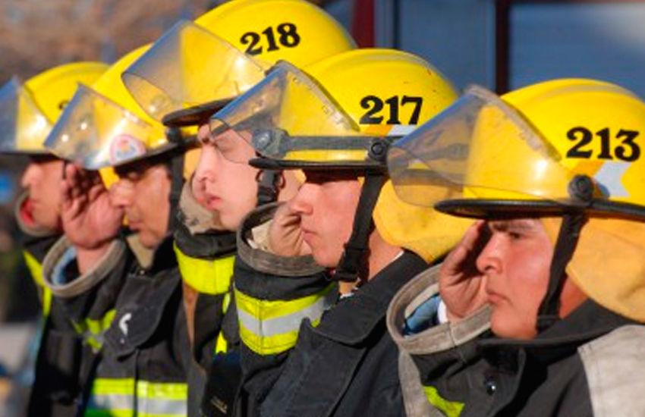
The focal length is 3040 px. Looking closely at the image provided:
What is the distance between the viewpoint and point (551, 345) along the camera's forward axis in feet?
19.5

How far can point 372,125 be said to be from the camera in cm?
747

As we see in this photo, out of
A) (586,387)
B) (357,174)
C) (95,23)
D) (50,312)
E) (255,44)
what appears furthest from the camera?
(95,23)

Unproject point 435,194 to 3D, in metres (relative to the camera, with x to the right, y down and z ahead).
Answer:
(0.25, -0.03, 6.71)

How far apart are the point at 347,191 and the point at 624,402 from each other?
1.84 metres

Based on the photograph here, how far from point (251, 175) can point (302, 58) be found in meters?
0.38

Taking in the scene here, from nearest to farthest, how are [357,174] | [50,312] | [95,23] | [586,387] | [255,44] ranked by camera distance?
[586,387], [357,174], [255,44], [50,312], [95,23]

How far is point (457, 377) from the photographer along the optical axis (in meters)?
6.60

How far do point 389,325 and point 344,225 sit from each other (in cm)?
75

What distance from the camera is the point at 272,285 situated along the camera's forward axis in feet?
26.0

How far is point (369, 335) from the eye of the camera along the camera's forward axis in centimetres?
708

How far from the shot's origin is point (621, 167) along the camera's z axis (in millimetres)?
6095

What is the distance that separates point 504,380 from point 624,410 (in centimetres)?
46

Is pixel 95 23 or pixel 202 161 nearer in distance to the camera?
pixel 202 161

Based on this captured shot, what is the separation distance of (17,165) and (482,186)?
2251cm

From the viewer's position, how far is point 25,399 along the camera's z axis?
17.5m

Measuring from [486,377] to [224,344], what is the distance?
2.50 meters

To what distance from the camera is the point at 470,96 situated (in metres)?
6.37

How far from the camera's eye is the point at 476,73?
12799 mm

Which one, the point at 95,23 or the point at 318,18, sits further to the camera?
the point at 95,23

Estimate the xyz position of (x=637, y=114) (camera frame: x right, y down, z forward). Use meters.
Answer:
(0.65, -0.19, 6.25)

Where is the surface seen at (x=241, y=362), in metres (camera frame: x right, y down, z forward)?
(-0.22, 0.41, 8.21)

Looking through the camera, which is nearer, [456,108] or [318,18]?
[456,108]
